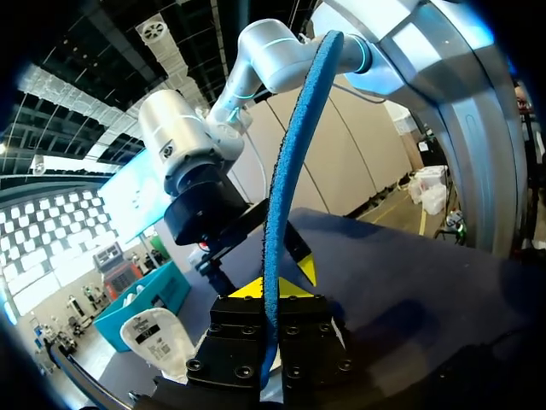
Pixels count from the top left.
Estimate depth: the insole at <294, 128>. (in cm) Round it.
6cm

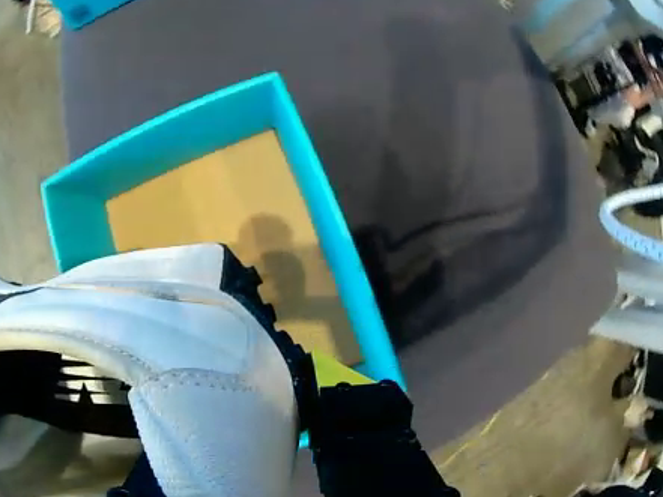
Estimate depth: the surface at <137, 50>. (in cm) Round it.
39cm

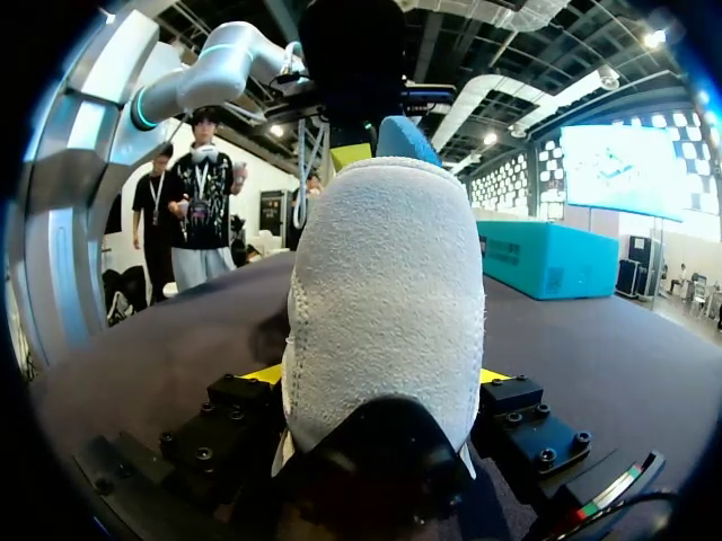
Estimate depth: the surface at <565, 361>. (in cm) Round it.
16cm

